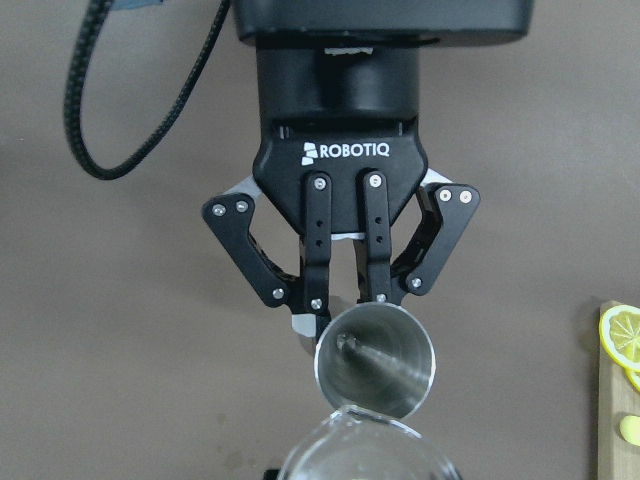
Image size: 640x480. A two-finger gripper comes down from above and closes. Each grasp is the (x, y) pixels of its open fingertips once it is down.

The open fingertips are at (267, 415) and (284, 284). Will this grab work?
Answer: No

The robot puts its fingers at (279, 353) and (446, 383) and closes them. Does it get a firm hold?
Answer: Yes

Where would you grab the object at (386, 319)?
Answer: [[325, 302], [413, 442]]

